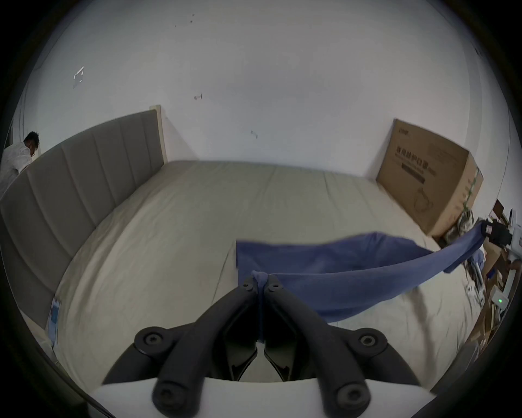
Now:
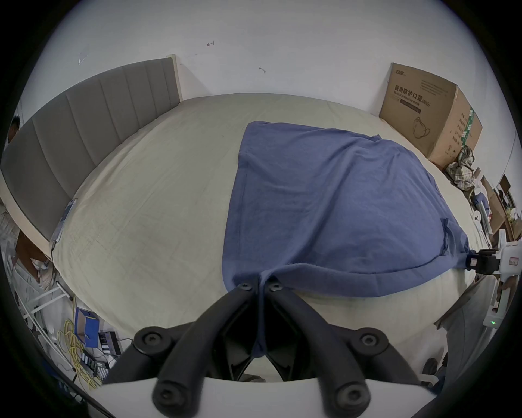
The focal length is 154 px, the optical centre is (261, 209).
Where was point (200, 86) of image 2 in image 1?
[186, 148]
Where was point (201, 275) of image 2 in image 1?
out of view
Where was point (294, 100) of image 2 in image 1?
[287, 179]
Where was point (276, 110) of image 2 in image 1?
[265, 212]
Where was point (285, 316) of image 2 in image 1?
on the gripper
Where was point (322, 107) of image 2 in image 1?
[318, 189]
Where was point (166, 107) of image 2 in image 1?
[147, 174]
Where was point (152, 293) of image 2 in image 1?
out of view
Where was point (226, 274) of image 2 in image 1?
out of view
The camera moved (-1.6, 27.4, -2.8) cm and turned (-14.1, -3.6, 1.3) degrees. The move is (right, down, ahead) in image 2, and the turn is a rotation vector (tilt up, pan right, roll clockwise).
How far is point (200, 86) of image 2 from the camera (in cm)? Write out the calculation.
In image 1: (186, 148)
Lens distortion: too large to triangulate
Depth ≈ 79.4 cm
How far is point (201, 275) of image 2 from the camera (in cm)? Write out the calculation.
In image 1: out of view, so can't triangulate
Depth ≈ 15.8 cm
